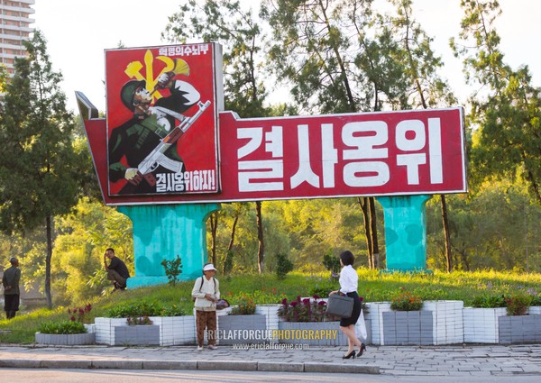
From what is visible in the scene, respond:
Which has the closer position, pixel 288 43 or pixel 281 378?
pixel 281 378

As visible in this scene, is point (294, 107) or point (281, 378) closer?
point (281, 378)

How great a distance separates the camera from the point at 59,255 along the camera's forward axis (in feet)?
213

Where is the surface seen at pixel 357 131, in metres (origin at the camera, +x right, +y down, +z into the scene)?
(2.75, -1.91, 27.53)

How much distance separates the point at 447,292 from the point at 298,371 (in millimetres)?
9162

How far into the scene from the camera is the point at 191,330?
60.1 ft

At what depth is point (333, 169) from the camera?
27.5m

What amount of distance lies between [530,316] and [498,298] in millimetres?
803

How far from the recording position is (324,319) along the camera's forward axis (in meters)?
17.6

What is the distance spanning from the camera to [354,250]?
60.6 m

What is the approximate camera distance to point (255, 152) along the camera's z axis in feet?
91.1

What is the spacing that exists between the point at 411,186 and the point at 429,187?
0.56 meters

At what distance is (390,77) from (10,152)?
1528 centimetres

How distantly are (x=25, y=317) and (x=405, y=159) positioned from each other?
12.4m

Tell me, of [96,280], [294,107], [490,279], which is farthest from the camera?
[96,280]

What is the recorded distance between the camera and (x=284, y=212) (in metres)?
66.3

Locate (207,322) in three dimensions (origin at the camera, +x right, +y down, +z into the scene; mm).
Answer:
(-1253, 2614, 17406)

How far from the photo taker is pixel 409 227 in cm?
2745

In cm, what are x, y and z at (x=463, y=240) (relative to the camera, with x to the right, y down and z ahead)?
(1244, 313, 5600)

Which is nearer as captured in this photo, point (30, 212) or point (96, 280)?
point (30, 212)

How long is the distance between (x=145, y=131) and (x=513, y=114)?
15.3m

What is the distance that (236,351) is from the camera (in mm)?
16609

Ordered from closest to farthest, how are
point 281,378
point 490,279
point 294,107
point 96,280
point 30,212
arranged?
point 281,378, point 490,279, point 30,212, point 294,107, point 96,280
